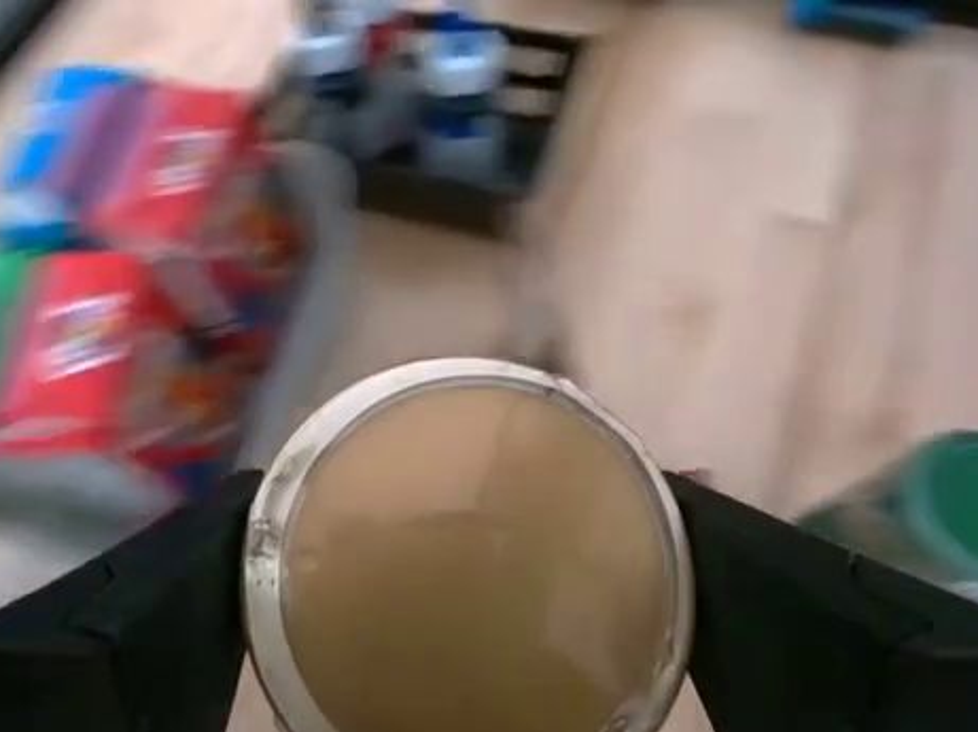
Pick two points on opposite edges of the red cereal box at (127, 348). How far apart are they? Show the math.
Real span ≈ 7.0 cm
Edge pixels: (100, 466), (146, 265)
Span in the image = √((146 - 100)² + (466 - 265)²) = 206 px
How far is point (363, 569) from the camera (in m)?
0.09
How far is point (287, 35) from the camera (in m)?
0.46
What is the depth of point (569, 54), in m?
0.36
